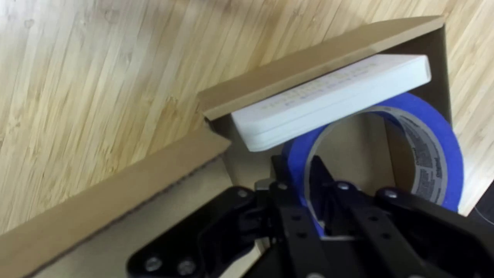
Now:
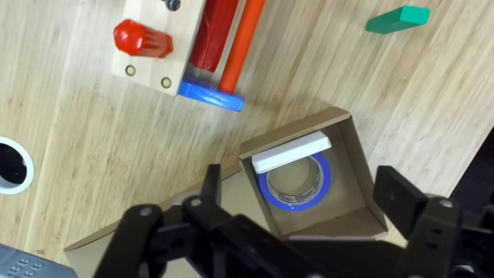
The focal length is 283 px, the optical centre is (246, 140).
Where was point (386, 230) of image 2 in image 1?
hidden
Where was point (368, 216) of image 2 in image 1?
hidden
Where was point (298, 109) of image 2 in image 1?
[309, 27]
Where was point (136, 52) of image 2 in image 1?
out of view
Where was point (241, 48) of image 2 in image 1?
out of view
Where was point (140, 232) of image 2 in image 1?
on the gripper
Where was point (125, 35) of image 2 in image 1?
out of view
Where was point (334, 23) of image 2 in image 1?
out of view
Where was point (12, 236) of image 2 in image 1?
out of view
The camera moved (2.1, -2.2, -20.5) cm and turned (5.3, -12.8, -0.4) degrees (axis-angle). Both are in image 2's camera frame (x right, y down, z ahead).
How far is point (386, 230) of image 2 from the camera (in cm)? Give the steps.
Same point in image 1: hidden, so can't triangulate
Estimated depth ≈ 37.8 cm
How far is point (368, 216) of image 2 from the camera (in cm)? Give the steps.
Same point in image 1: hidden, so can't triangulate
Estimated depth ≈ 41.9 cm
